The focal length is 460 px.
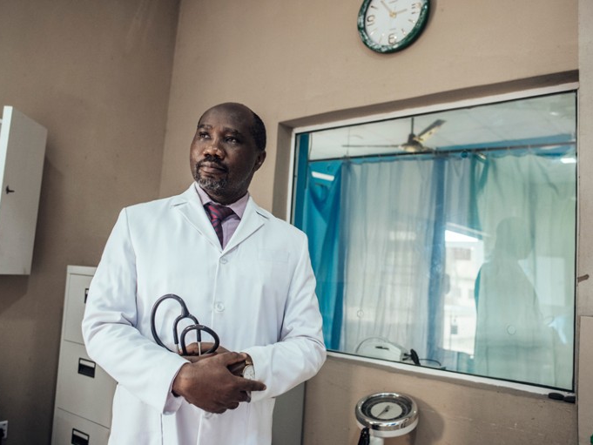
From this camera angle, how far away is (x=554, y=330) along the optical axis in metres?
2.08

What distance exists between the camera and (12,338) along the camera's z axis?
2.40 metres

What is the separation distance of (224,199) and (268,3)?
1.95m

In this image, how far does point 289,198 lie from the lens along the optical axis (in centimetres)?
270

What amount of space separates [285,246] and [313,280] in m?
0.14

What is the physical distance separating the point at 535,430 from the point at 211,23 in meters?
2.89

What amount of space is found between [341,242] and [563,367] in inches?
47.1

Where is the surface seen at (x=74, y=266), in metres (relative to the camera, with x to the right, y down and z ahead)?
(-1.18, 0.24, 2.43)

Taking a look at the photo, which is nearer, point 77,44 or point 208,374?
point 208,374

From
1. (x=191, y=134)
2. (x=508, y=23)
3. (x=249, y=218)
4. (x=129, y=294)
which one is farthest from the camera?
(x=191, y=134)

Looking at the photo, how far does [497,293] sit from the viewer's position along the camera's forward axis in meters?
2.21

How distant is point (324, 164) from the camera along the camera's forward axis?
2715mm

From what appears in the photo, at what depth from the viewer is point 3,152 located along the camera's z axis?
2.01 m

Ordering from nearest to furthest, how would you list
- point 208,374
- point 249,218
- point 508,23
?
point 208,374
point 249,218
point 508,23

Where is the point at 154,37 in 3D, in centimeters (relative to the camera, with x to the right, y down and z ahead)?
(-97, -126, 315)

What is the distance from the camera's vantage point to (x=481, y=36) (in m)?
2.05

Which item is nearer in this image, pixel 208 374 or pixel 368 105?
pixel 208 374

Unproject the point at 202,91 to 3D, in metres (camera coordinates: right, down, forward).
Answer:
(-0.62, -0.86, 3.03)

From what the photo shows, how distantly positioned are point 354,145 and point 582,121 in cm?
125

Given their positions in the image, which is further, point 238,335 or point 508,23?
point 508,23

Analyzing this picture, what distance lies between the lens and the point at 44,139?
7.79ft

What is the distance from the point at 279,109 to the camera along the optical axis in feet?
8.66

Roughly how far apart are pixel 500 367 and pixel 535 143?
1073 millimetres
